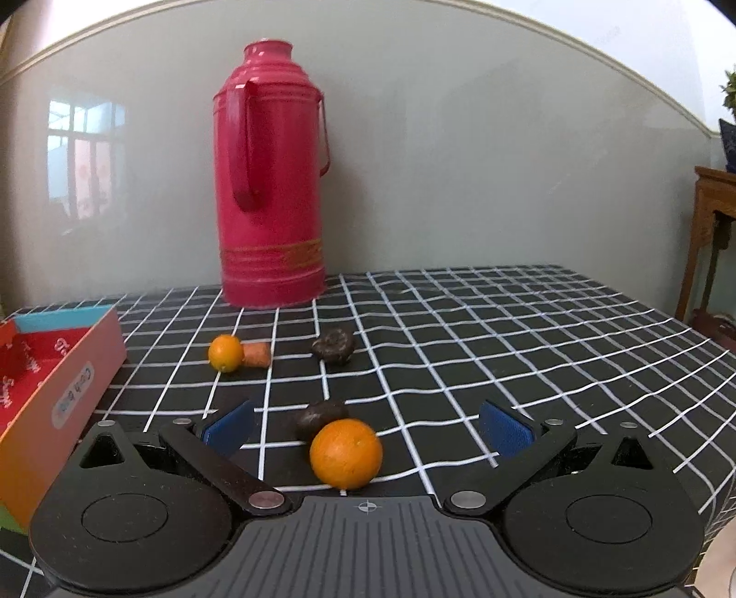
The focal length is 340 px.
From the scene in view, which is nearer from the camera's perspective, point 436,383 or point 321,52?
point 436,383

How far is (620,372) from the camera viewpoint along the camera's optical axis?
0.271 meters

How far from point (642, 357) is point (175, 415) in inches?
18.04

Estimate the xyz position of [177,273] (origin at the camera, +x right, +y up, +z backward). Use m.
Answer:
(-0.324, 0.077, -0.521)

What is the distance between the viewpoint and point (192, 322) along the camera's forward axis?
1.267 feet

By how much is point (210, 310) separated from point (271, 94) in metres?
0.285

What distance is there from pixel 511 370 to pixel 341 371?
152 millimetres

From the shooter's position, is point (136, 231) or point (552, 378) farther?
point (136, 231)

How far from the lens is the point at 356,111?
1.615ft

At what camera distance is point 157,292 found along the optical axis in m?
0.491

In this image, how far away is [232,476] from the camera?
6.3 cm

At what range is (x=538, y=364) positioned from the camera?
0.295 m

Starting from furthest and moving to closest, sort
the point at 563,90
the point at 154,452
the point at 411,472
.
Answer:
the point at 563,90, the point at 411,472, the point at 154,452

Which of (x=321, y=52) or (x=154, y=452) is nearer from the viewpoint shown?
(x=154, y=452)

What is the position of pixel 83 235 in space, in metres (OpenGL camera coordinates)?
(-0.517, 0.151, -0.454)

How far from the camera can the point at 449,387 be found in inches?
10.63

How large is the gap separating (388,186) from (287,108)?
24.0 cm

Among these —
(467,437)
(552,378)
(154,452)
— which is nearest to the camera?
(154,452)

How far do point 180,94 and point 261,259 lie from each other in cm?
34.8

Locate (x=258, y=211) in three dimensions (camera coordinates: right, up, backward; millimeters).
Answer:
(-131, 127, -383)

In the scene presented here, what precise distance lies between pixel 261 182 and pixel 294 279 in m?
0.130

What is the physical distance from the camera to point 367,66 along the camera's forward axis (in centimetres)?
46.5

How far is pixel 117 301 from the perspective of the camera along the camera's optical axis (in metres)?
0.456
